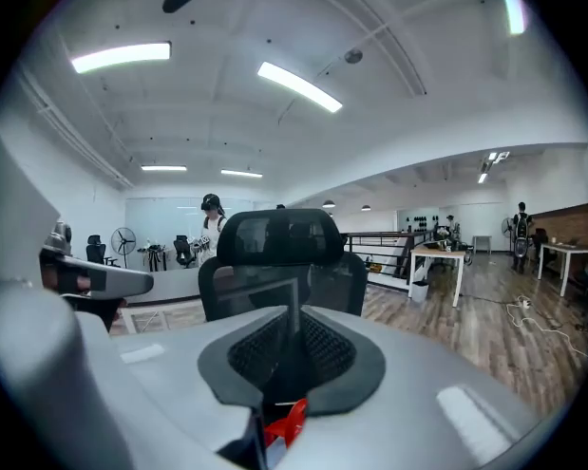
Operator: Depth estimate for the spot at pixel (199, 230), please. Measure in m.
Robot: The range from the camera to the spot at pixel (199, 230) is 4.34 m.
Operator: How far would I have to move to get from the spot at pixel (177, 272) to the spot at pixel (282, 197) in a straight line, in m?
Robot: The spot at pixel (177, 272) and the spot at pixel (282, 197) are 5.03 m apart.
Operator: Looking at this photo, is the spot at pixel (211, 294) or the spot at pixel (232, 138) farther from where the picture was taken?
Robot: Depth comparison of the spot at pixel (211, 294) and the spot at pixel (232, 138): the farther is the spot at pixel (232, 138).
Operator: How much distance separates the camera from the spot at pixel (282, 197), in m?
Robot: The distance from the camera to the spot at pixel (282, 197) is 5.72 m.
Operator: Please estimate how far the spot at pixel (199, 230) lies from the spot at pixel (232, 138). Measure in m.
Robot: The spot at pixel (199, 230) and the spot at pixel (232, 138) sit about 3.10 m from each other.
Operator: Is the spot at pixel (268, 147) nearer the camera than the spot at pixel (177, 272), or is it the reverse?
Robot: Of the spot at pixel (268, 147) and the spot at pixel (177, 272), nearest the camera position is the spot at pixel (177, 272).
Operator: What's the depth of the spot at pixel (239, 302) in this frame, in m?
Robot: In camera coordinates, the spot at pixel (239, 302) has a depth of 0.39 m.
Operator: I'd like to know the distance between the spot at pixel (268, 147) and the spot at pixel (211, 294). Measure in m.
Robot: The spot at pixel (268, 147) and the spot at pixel (211, 294) are 4.74 m apart.
